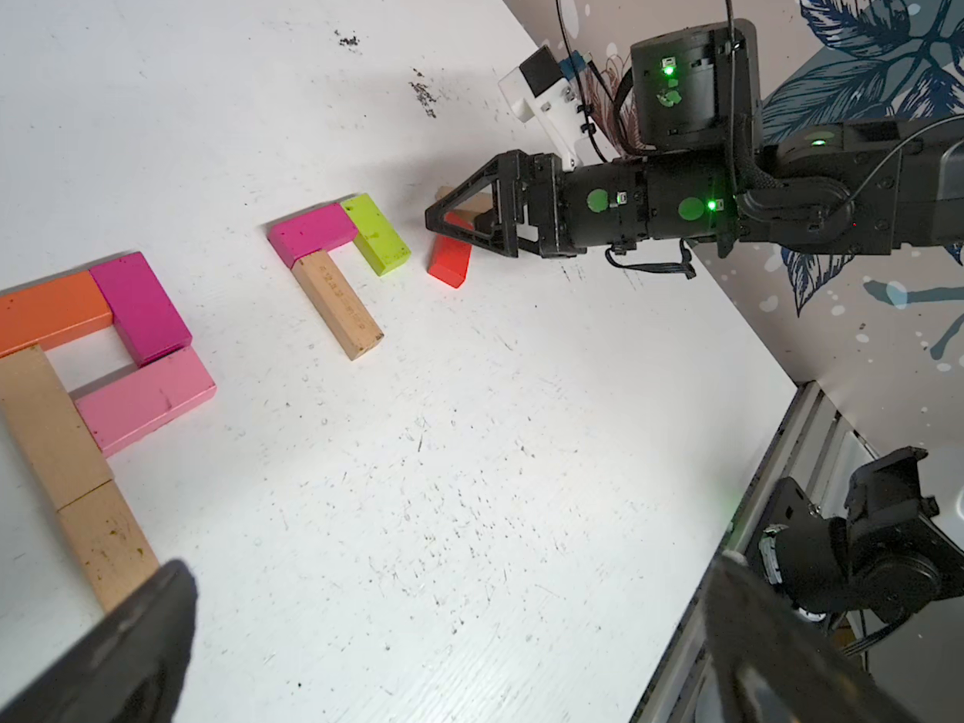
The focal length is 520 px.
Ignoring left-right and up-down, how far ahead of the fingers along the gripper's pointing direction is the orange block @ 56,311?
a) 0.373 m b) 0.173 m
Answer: b)
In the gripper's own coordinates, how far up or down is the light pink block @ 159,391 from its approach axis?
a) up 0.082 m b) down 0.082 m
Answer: b)
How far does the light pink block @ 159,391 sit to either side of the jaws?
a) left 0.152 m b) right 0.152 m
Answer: a)
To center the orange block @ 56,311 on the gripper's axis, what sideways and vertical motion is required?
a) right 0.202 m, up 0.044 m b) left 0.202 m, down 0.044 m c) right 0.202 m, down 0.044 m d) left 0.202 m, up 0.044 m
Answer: b)
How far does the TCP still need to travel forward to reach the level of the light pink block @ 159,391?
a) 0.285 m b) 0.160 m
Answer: b)
